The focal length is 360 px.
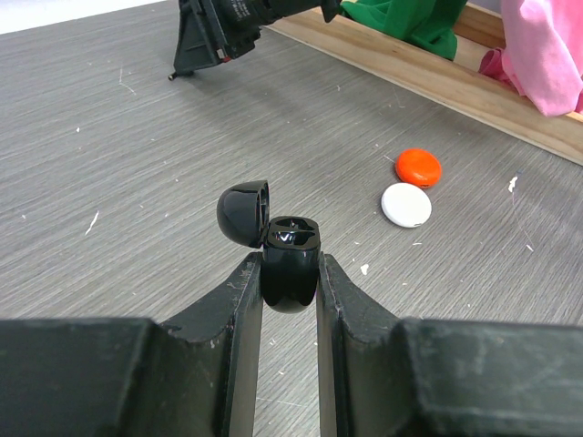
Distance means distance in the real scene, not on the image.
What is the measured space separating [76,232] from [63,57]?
0.265 metres

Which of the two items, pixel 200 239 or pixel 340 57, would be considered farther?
pixel 340 57

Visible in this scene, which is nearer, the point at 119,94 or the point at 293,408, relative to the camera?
the point at 293,408

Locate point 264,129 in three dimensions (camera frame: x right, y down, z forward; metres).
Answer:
(-0.031, -0.103, 0.408)

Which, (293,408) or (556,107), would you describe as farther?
(556,107)

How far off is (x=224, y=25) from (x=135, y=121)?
138mm

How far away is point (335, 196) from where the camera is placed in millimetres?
364

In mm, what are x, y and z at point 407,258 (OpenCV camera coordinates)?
(108, 36, 332)

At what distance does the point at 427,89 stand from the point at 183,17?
32.4 cm

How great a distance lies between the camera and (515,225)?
377mm

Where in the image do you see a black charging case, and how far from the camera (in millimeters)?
[291,273], 122 millimeters

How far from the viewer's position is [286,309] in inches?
5.09

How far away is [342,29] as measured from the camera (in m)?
0.490

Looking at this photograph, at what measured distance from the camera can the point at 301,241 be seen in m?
0.132

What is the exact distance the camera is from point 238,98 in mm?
434

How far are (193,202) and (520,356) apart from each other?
1.059 feet

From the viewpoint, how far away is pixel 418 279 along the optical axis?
1.049 ft

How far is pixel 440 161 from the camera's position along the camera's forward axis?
0.420 meters
